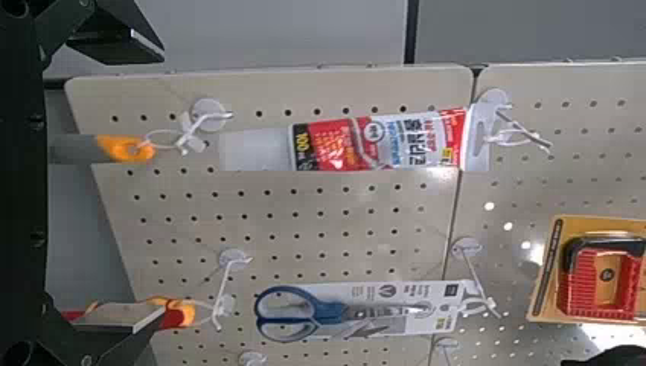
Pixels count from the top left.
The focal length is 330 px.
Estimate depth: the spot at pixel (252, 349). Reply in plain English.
0.464 meters or so.

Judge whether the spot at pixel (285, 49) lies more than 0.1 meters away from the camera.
yes

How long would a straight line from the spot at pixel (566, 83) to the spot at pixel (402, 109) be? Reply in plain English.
approx 0.166 meters

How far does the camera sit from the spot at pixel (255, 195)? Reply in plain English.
It's roughly 0.366 meters from the lens.

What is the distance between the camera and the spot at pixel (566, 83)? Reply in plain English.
Roughly 0.330 meters from the viewpoint.

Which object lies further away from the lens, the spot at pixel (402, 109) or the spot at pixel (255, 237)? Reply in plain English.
The more distant is the spot at pixel (255, 237).

